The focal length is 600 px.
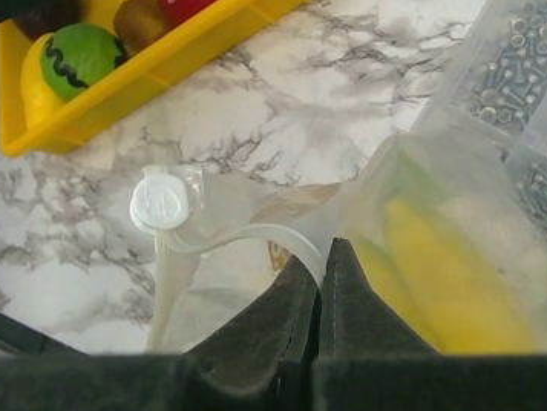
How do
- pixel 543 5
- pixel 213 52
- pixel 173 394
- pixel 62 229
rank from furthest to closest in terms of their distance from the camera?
pixel 62 229 > pixel 213 52 > pixel 543 5 > pixel 173 394

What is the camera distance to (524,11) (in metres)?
0.389

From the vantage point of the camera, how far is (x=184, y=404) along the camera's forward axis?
4.0cm

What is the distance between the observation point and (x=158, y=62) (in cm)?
52.6

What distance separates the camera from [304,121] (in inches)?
19.31

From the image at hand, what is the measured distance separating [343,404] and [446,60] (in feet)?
1.400

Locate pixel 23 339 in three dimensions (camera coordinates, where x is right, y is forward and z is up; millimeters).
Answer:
(-251, 655, -136)

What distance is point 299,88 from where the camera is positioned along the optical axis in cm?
50.0

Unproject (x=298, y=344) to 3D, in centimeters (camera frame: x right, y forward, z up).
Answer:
(0.4, 8.6, -1.9)

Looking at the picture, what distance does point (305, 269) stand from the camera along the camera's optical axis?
0.405 ft

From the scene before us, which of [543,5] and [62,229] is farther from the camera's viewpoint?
[62,229]

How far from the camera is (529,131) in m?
0.374

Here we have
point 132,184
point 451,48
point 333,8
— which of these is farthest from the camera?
point 132,184

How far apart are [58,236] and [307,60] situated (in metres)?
0.325

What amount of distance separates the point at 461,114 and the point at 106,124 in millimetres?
369

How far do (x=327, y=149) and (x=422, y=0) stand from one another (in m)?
0.136

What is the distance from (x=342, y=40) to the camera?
48.3 cm

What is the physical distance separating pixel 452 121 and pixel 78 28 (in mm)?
364

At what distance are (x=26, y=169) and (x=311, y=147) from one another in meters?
0.379

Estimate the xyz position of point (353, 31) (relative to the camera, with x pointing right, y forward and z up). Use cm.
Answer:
(6.5, 47.8, 14.1)

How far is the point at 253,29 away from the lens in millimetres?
528

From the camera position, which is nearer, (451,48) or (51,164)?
(451,48)

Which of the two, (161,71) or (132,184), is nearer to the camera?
(161,71)
